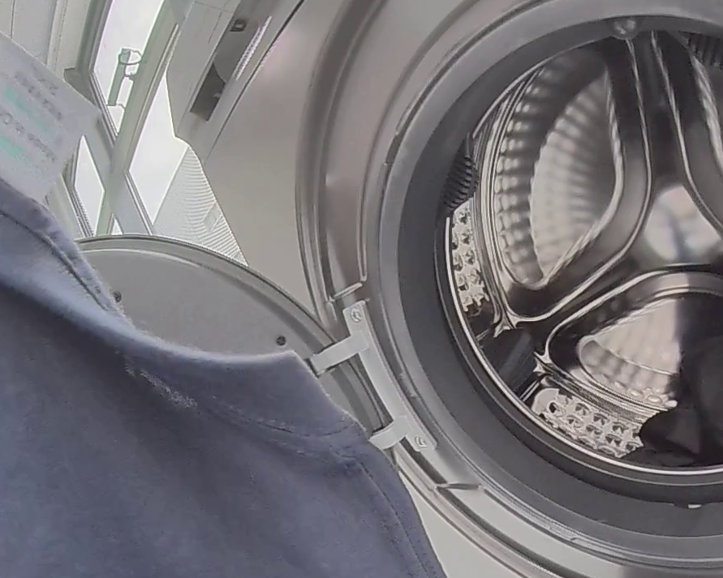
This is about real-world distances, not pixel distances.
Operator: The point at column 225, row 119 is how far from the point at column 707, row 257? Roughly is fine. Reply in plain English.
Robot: Measured point to point, the point at column 707, row 257 and the point at column 225, row 119 are 47 cm apart.
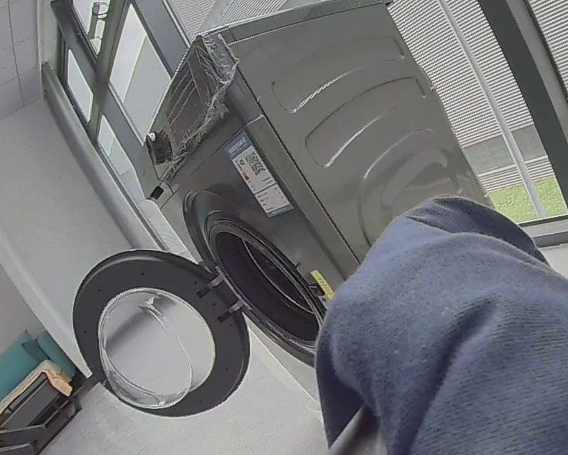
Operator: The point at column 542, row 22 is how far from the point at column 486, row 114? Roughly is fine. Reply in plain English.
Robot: Measured point to point, the point at column 486, row 114 and the point at column 542, row 22 are 31 cm apart.
